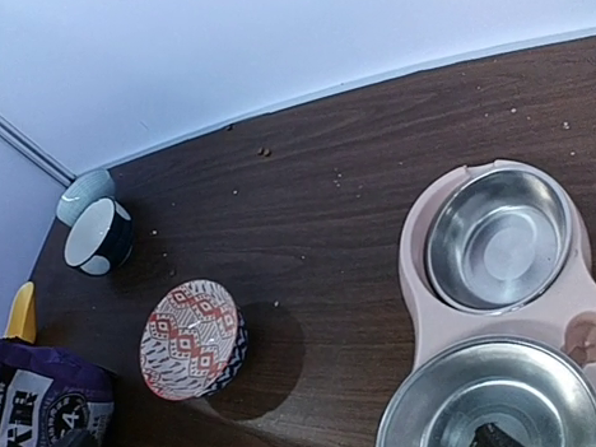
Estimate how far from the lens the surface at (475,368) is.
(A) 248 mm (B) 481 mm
(A)
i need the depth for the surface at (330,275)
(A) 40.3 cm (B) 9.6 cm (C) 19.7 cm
(A)
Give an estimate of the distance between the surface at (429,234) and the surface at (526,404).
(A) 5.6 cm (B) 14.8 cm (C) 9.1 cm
(B)
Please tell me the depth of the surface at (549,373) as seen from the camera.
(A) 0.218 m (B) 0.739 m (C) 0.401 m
(A)
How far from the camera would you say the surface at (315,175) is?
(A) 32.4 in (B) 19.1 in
(B)
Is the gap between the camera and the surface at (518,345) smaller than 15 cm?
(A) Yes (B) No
(B)
